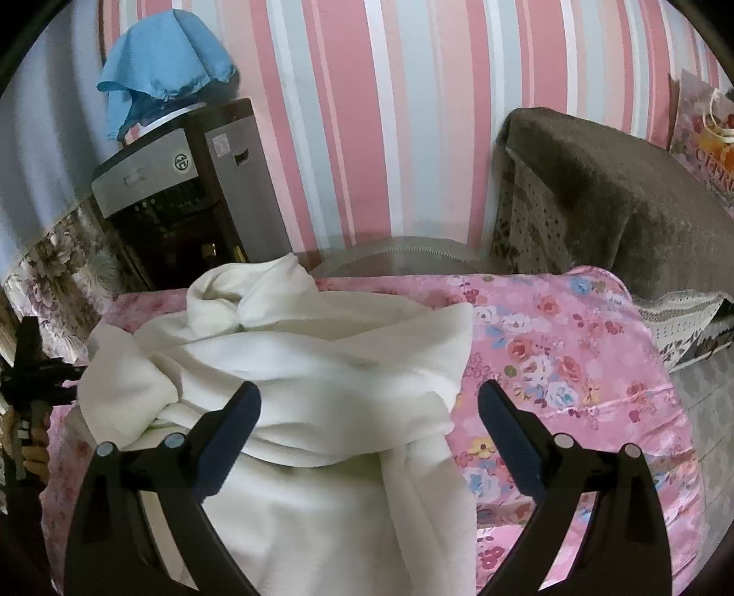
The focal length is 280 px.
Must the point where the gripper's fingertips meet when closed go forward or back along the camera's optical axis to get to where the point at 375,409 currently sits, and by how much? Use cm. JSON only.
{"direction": "forward", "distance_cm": 6.4}

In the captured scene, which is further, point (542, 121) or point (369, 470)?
point (542, 121)

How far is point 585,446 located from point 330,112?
794 millimetres

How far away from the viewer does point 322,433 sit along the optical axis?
18.7 cm

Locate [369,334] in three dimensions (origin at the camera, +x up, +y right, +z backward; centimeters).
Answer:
(-3.1, 0.2, -26.6)

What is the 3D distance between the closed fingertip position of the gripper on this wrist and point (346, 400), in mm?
79

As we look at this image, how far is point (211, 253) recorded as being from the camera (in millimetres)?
584

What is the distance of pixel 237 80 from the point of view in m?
0.503

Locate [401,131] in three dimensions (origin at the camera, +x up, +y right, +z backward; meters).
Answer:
(0.430, 0.088, -0.619)

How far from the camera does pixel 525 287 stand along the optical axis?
1.104 feet

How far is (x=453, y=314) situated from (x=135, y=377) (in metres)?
0.345

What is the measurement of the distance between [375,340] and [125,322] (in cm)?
50.2

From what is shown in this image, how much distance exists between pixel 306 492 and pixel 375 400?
0.092 metres

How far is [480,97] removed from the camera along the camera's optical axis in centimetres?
52.5

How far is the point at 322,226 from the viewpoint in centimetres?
83.8

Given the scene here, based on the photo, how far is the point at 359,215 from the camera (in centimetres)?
80.6

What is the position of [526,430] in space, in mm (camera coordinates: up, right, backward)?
(-40, 50, -72)

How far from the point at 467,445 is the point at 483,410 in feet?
0.483

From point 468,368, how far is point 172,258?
27.84 inches

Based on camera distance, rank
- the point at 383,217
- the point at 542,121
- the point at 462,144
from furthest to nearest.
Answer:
the point at 383,217
the point at 462,144
the point at 542,121

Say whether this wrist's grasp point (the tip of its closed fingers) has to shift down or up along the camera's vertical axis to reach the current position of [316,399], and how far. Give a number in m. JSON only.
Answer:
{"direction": "down", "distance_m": 0.038}

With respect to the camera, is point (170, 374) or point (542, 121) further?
point (542, 121)

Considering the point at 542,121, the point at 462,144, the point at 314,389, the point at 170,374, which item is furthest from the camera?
the point at 462,144

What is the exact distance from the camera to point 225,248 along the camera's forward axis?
21.79 inches

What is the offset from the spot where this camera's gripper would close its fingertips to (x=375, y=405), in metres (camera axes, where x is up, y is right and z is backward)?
(-0.038, 0.006, -0.066)

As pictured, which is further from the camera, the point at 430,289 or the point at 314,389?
the point at 430,289

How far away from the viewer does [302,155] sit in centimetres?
67.7
